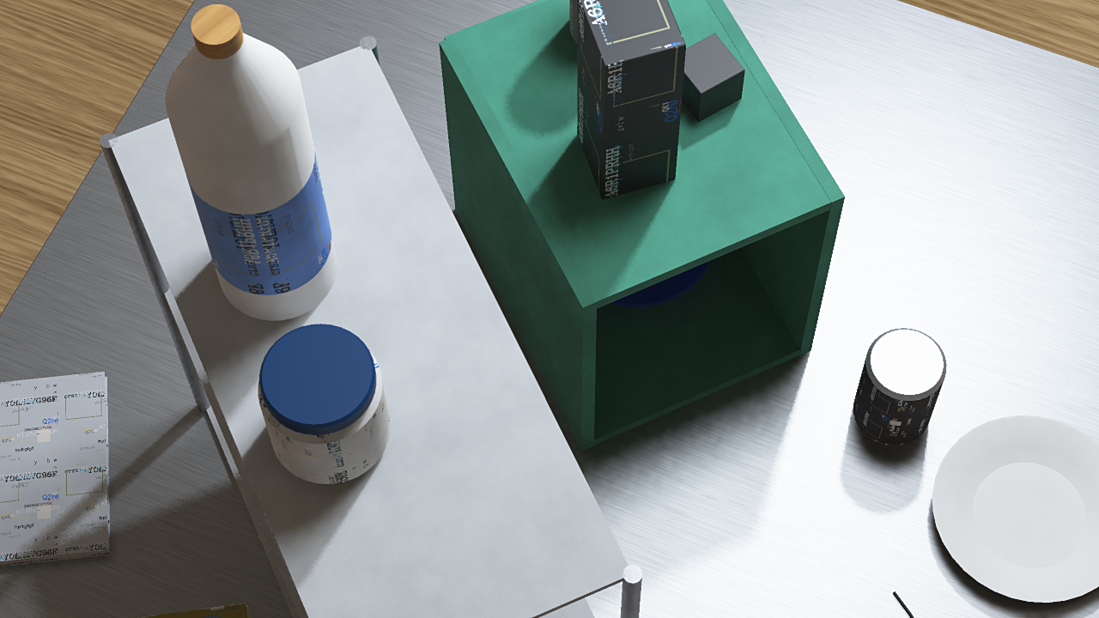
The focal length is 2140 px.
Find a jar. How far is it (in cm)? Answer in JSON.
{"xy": [324, 403], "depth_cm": 142.9}
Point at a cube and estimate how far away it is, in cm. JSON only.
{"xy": [711, 78], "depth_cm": 182.9}
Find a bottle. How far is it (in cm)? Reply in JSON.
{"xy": [251, 169], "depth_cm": 138.0}
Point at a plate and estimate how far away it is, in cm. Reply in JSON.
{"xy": [1023, 507], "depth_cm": 200.6}
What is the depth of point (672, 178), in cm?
183.3
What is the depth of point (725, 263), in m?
2.12
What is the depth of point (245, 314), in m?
1.57
